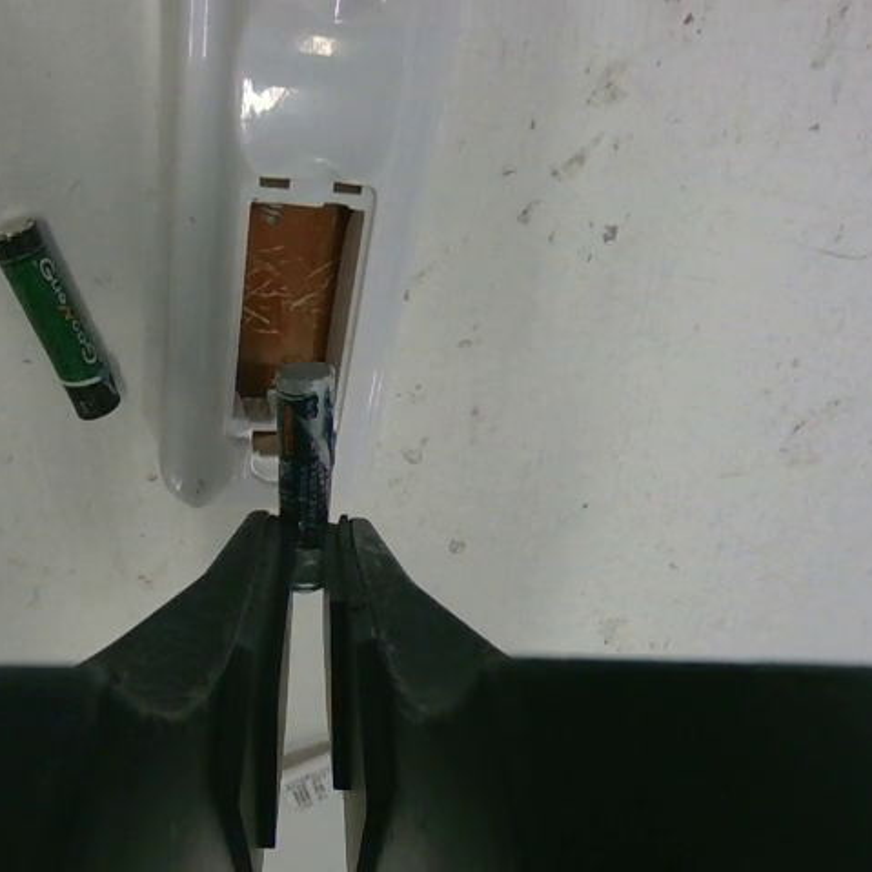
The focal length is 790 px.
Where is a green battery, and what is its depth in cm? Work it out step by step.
Pixel: (35, 272)
Edge pixels: (9, 223), (108, 412)
Apparent size = sqrt((108 - 9)^2 + (412 - 223)^2) = 213 px
Real size ≈ 4.4 cm
Distance = focal length * real size / apparent size = 790 * 4.4 / 213 = 16.3 cm
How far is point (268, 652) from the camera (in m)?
0.10
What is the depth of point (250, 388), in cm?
16.9
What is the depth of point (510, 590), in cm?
24.1
